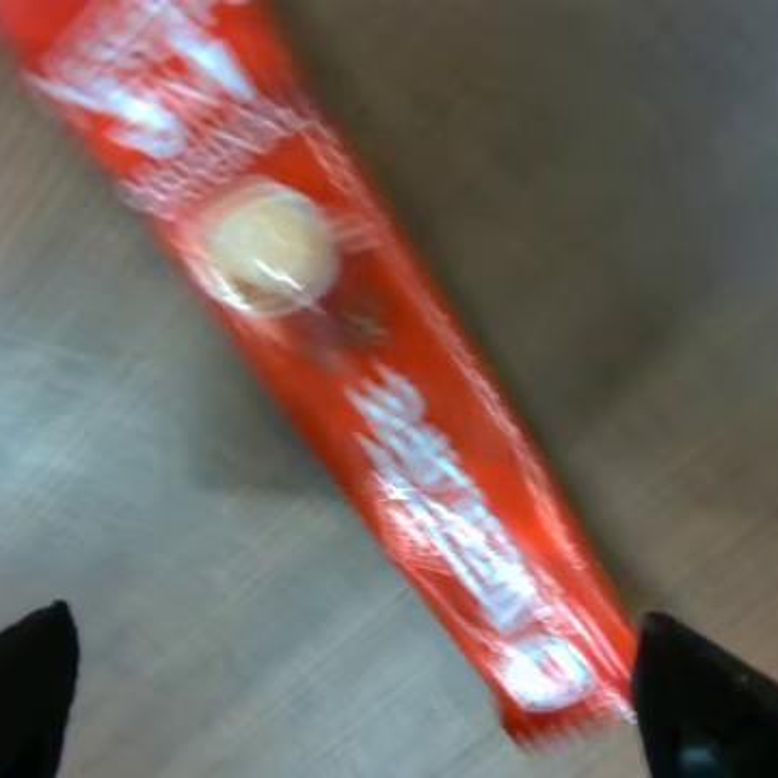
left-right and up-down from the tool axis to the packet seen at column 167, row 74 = left: 3 cm, up: 7 cm
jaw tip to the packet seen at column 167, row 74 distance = 8 cm
